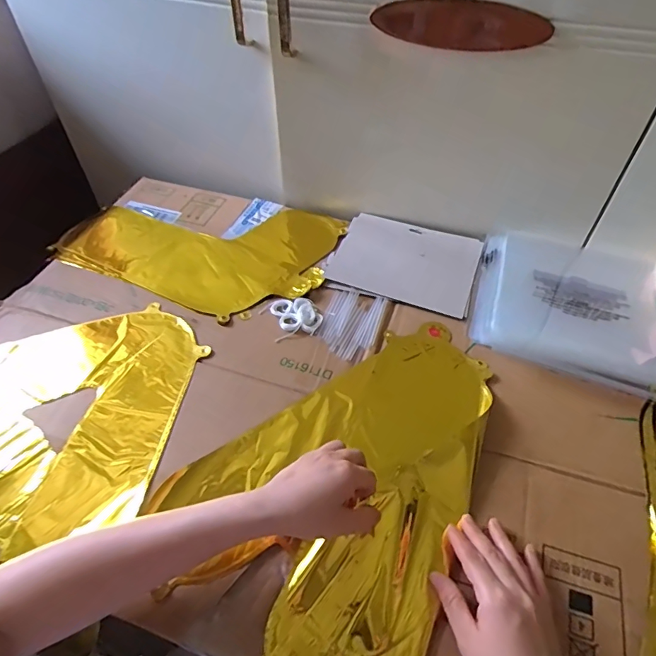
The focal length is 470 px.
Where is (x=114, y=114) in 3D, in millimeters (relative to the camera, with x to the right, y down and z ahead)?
(-418, -417, 912)

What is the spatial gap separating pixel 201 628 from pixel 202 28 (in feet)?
3.150

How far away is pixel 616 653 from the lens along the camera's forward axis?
373 mm

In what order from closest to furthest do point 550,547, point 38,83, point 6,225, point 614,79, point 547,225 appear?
point 550,547 < point 614,79 < point 547,225 < point 38,83 < point 6,225

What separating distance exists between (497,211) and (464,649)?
58.0cm

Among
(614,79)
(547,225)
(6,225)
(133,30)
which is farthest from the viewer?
(6,225)

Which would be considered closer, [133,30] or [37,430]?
[37,430]

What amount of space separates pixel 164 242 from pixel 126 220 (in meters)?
0.106

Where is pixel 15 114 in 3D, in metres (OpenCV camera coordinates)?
(-0.644, -0.440, 0.961)

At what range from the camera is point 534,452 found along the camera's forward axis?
48.4 centimetres

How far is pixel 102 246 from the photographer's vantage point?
29.23 inches

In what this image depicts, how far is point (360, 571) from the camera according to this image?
15.85 inches

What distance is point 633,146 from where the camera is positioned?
0.576 m

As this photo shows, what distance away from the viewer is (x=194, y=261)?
658 millimetres

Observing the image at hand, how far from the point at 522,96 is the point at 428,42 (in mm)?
169

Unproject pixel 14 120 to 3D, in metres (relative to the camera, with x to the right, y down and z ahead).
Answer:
(-0.654, -0.433, 0.971)

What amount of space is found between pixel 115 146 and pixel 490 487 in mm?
962

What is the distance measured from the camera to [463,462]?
453 mm

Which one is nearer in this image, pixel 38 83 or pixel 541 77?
pixel 541 77

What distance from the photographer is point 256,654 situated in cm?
37.8

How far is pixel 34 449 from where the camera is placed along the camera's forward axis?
48.8 cm

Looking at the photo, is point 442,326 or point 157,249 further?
point 157,249

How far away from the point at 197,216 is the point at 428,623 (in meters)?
0.629
